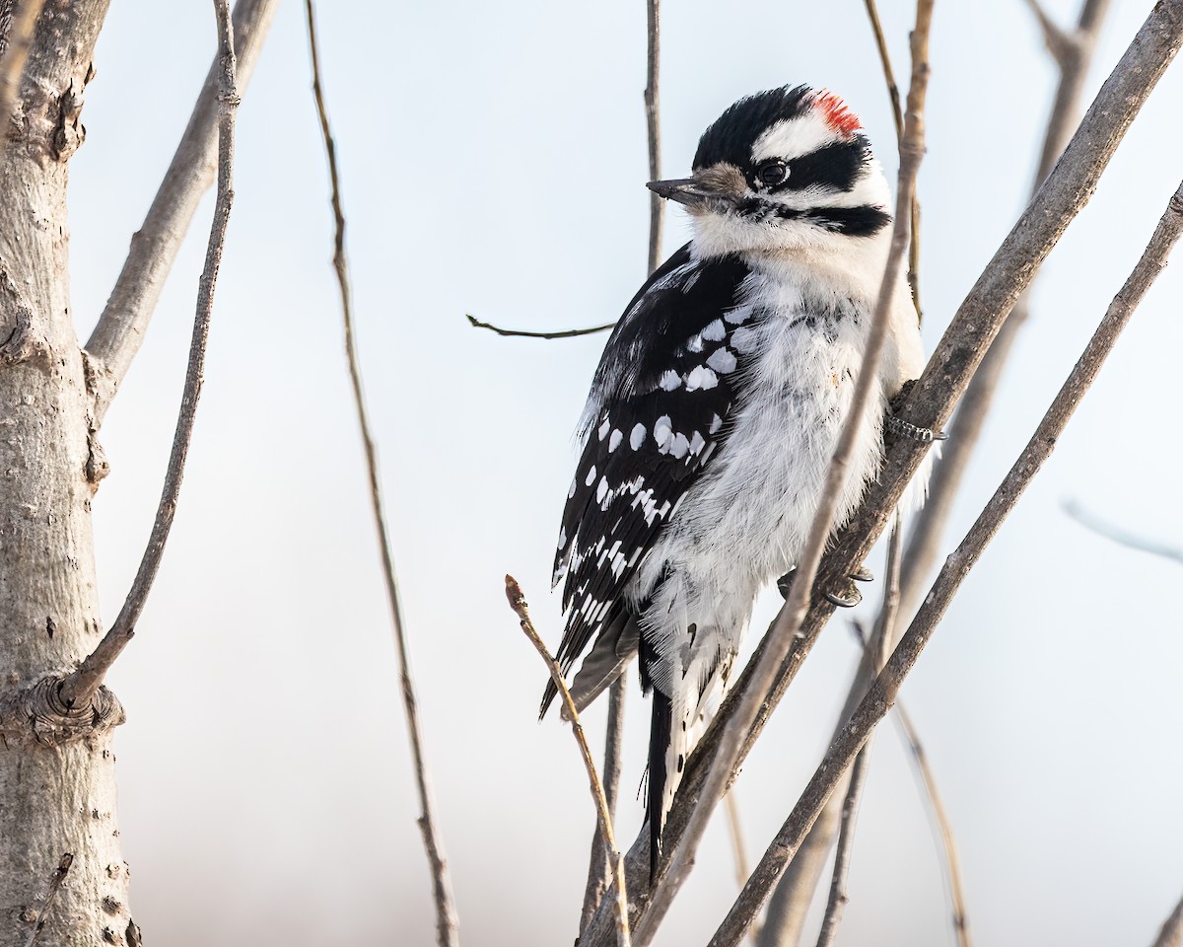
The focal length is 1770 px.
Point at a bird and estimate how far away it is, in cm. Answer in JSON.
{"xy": [730, 410], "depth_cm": 32.5}
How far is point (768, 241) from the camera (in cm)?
33.8
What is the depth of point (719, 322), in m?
0.330
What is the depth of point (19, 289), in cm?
27.0
